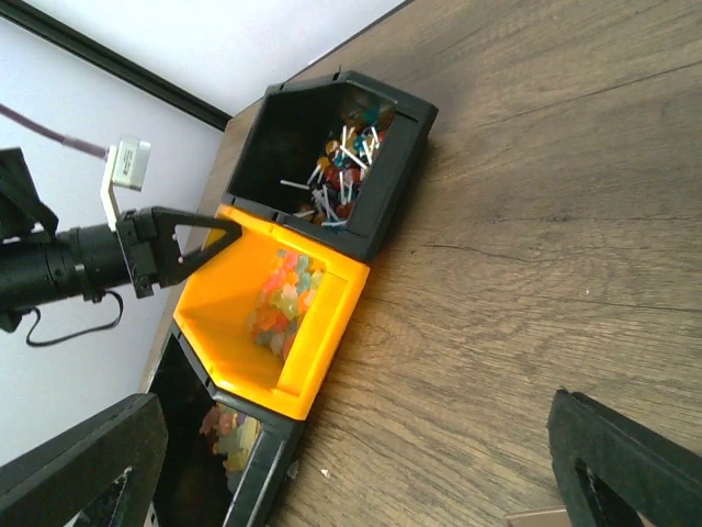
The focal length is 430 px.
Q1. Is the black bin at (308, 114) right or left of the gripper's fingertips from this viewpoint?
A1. Left.

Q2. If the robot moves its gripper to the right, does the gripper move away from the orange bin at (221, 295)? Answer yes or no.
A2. Yes.

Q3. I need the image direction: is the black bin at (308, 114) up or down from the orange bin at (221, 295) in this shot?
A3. Up.

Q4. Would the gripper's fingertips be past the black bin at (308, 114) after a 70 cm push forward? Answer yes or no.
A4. Yes.

